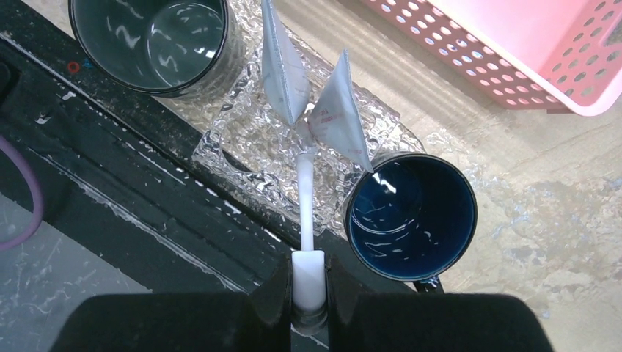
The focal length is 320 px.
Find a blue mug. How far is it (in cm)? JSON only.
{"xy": [411, 217], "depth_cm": 28.6}
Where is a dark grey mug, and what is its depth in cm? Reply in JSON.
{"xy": [151, 40], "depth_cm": 25.4}
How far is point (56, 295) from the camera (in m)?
0.289
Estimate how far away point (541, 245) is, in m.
0.316
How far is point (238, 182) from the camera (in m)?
0.210
